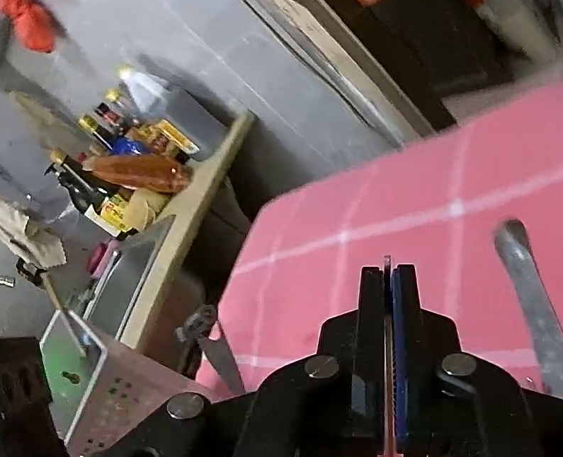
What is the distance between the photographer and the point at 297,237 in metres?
0.406

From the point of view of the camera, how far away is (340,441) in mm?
72

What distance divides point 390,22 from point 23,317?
1.472 m

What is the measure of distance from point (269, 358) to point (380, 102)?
0.535m

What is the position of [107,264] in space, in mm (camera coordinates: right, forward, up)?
(-438, 1035, -100)

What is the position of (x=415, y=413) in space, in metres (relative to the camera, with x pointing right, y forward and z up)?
(0.023, 0.072, -0.035)

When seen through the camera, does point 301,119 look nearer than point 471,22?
Yes

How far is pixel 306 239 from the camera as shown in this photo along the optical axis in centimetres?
38.8

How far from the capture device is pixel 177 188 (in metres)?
0.859

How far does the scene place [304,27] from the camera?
657mm

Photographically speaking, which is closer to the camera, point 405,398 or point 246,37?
point 405,398

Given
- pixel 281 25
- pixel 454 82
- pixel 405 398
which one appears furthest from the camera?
pixel 454 82

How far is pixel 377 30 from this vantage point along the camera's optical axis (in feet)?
2.414

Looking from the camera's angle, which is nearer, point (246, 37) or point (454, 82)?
point (246, 37)

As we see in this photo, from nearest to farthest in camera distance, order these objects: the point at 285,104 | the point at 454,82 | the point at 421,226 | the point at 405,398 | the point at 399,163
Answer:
the point at 405,398 < the point at 421,226 < the point at 399,163 < the point at 285,104 < the point at 454,82

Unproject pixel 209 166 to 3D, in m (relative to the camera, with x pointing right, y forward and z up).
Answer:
(-0.137, 0.817, 0.113)

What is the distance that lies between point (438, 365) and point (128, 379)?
27.5 centimetres

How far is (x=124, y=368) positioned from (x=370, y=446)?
270 millimetres

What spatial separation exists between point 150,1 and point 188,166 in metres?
0.356

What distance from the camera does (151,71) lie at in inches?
33.31

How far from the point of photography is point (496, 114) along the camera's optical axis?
0.287 m

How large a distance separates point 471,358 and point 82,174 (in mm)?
984

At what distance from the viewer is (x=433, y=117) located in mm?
809
